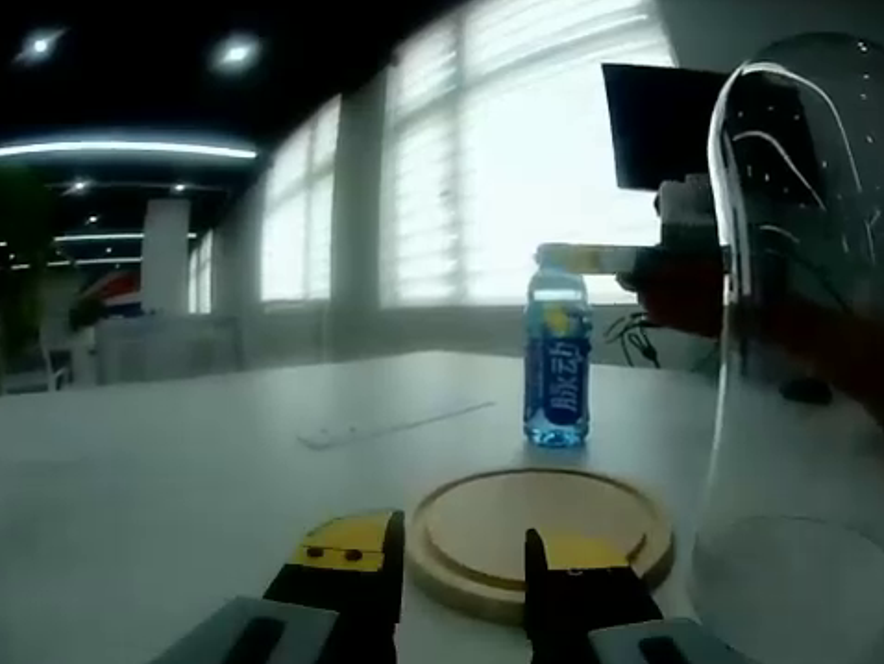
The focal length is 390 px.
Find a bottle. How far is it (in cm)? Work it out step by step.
Location: (559, 319)
Opposite edges: (525, 351), (588, 352)
Span in the image = √((588 - 525)² + (352 - 351)²) = 63 px
True span ≈ 6.5 cm
Distance from the camera = focal length × true span / span in the image = 390 × 6.5 / 63 = 40.2 cm
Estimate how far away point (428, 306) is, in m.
2.114
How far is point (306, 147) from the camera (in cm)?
311.3
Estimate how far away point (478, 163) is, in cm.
182.4
